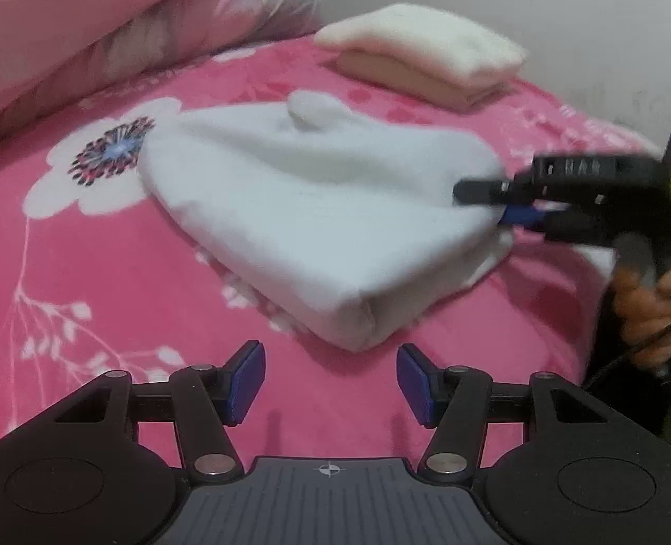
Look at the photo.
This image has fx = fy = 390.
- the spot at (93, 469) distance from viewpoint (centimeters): 5
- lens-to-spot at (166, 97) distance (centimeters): 51
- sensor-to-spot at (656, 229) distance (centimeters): 18
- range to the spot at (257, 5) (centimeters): 65
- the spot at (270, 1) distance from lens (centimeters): 67
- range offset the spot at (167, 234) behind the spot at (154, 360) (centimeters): 8
